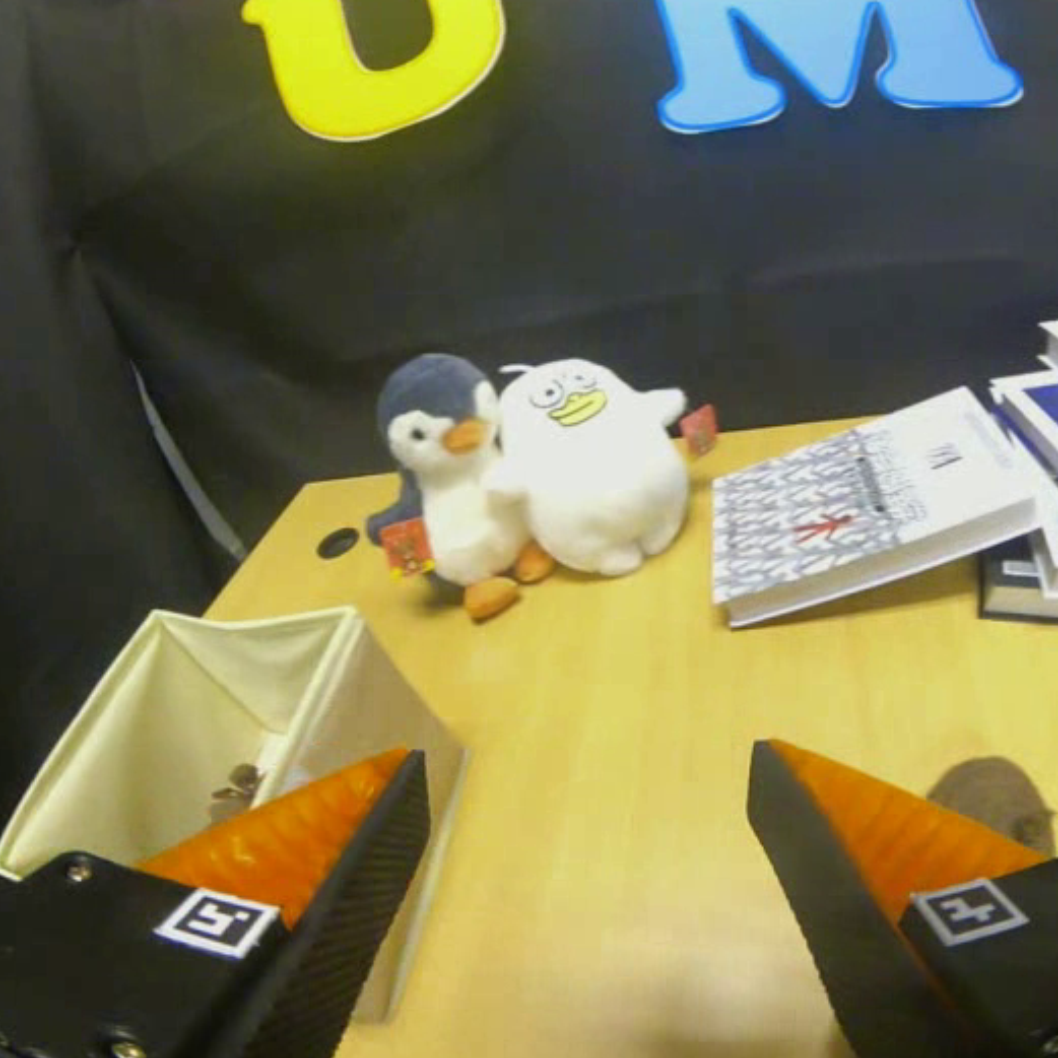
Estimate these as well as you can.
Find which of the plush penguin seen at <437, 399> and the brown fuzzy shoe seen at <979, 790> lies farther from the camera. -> the plush penguin
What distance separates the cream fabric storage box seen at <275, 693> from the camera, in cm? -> 40.7cm
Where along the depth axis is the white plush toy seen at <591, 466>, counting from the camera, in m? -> 0.525m
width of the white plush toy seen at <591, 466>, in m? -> 0.158m
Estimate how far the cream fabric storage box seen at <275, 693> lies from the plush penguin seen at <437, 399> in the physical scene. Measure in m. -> 0.280m
